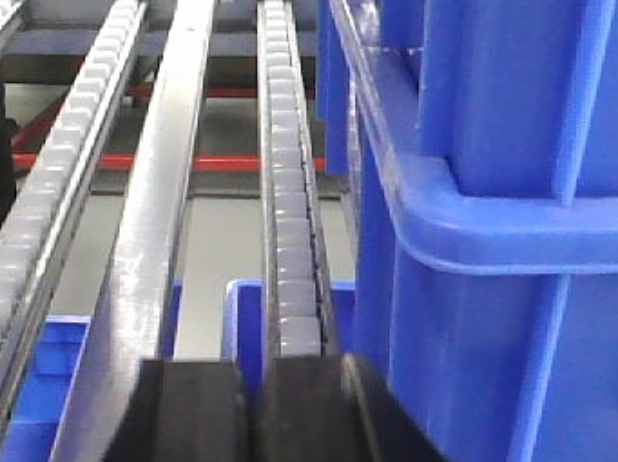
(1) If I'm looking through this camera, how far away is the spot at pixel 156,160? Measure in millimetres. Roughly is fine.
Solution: ~644 mm.
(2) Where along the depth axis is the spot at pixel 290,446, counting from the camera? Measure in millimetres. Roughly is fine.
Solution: ~92 mm.
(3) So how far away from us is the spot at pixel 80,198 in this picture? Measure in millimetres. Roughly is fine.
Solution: ~607 mm.
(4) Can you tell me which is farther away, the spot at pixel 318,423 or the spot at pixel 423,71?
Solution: The spot at pixel 423,71.
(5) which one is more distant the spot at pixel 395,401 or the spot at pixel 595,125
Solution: The spot at pixel 595,125.
